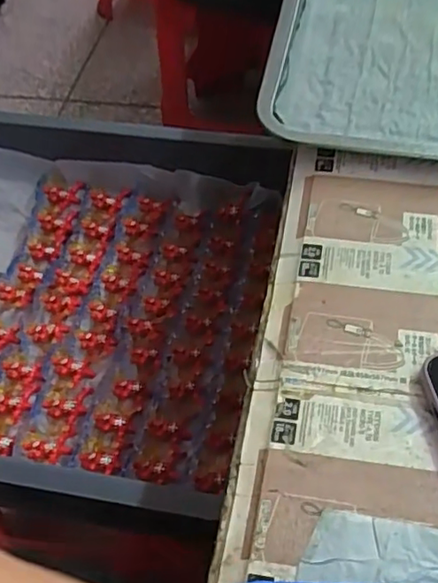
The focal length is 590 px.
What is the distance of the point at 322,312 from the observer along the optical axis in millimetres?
352

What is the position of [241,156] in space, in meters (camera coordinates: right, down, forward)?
(0.026, -0.148, 0.678)

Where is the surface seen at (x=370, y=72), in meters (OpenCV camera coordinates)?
(0.121, -0.172, 0.483)

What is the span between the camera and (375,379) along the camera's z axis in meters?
0.322

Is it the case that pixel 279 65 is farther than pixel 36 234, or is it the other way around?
pixel 36 234

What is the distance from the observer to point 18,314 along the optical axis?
2.191 ft

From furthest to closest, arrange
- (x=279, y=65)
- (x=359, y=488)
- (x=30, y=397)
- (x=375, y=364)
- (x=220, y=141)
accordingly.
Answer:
(x=220, y=141), (x=30, y=397), (x=279, y=65), (x=375, y=364), (x=359, y=488)

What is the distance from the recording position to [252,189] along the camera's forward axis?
2.277 feet

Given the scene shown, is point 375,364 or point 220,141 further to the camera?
point 220,141

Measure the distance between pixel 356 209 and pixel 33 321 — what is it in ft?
1.332

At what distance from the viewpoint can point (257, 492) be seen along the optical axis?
0.291m

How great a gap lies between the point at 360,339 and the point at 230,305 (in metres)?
0.299

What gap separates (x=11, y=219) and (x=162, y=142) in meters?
0.218

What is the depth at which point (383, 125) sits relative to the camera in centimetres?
44.3

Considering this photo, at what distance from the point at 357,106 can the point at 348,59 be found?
0.181ft

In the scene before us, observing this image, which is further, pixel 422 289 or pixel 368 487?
pixel 422 289

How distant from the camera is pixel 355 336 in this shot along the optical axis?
0.340 m

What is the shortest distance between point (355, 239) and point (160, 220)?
37.3 cm

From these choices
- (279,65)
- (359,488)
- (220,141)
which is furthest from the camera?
(220,141)

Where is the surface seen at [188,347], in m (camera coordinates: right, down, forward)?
(-0.030, 0.059, 0.605)

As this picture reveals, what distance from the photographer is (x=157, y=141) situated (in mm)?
697

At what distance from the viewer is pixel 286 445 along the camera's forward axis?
30.2cm

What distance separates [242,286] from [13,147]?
34.2 cm
